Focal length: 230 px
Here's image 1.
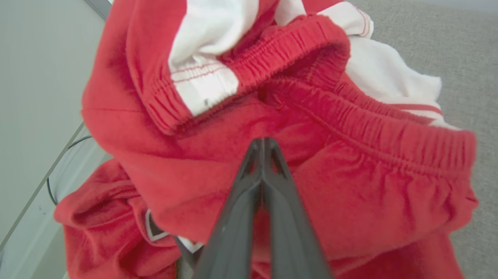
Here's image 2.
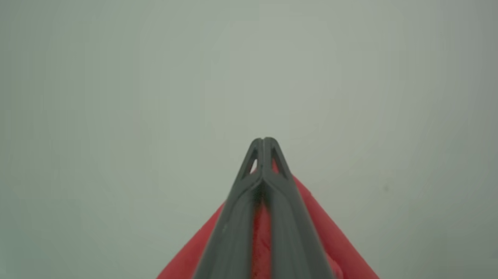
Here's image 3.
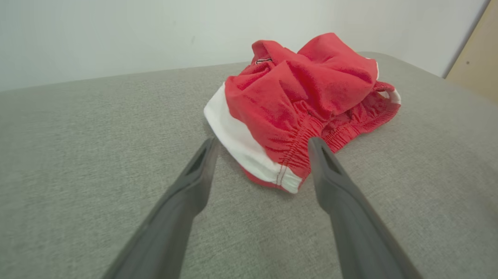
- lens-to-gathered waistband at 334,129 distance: 8.3 in
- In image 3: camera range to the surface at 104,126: 8.5 in
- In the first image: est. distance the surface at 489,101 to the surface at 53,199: 33.9 in
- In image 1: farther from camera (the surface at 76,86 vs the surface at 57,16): The surface at 76,86
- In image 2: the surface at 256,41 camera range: 16.9 in
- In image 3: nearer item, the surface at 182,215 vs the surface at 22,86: The surface at 182,215
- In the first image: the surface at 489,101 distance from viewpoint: 5.0 in
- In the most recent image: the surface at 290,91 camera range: 6.9 in
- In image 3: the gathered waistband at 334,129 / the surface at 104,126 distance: 8.7 in
